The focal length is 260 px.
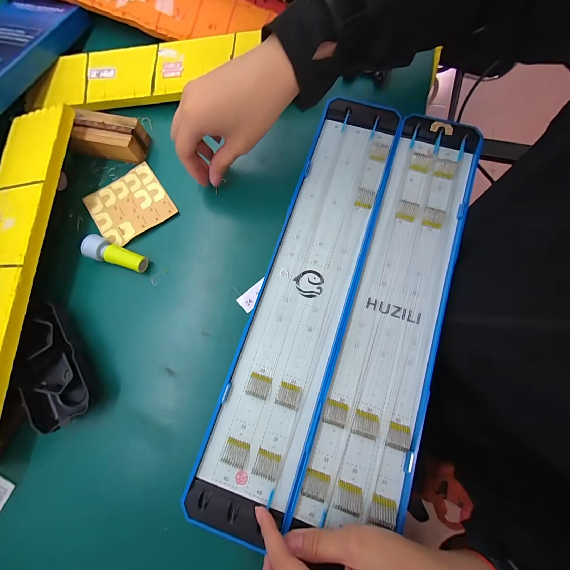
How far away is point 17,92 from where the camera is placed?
0.974 feet

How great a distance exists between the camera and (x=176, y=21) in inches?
13.06

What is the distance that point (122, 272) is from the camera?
28.0 centimetres

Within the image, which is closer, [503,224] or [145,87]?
[503,224]

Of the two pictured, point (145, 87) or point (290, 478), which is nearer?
point (290, 478)

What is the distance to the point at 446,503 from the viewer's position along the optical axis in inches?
12.83

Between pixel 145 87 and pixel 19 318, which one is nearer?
pixel 19 318

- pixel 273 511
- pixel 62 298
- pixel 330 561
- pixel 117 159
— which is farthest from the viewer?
pixel 117 159

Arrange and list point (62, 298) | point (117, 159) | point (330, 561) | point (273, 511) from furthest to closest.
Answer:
point (117, 159) → point (62, 298) → point (273, 511) → point (330, 561)

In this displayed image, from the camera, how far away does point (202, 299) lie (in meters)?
0.27

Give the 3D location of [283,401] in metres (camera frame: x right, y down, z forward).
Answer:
(-0.001, 0.106, 0.242)

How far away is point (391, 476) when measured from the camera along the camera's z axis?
22.6cm

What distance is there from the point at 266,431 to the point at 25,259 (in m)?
0.27

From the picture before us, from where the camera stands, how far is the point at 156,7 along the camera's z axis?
0.33 meters

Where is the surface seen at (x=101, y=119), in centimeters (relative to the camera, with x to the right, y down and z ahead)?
(-20.4, -18.4, 29.4)

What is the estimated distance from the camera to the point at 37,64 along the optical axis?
0.32 meters

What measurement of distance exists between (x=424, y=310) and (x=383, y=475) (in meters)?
0.15

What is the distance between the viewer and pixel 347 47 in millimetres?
203

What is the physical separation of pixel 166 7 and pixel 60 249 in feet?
1.06

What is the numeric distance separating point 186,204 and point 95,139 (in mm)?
118

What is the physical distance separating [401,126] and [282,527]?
410 mm

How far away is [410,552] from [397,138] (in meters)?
0.37

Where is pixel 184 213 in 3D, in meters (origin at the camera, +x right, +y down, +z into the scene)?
(-0.112, -0.080, 0.294)
